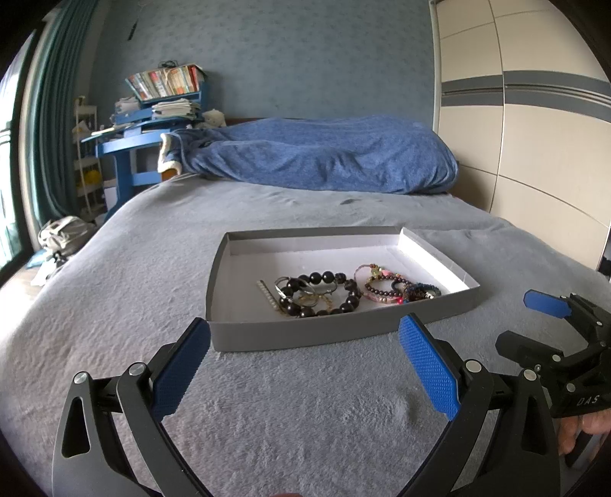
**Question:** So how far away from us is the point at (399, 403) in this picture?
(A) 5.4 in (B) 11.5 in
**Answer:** A

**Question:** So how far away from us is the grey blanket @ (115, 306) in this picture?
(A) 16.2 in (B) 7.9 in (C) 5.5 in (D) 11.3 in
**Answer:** B

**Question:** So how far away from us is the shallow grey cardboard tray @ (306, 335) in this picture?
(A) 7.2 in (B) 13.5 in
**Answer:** A

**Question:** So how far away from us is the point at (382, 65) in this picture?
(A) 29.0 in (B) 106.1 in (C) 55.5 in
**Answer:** C

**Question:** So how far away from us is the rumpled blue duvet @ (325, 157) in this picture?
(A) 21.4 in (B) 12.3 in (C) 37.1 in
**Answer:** C

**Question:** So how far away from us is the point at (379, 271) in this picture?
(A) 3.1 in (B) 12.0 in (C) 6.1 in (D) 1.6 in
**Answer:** B

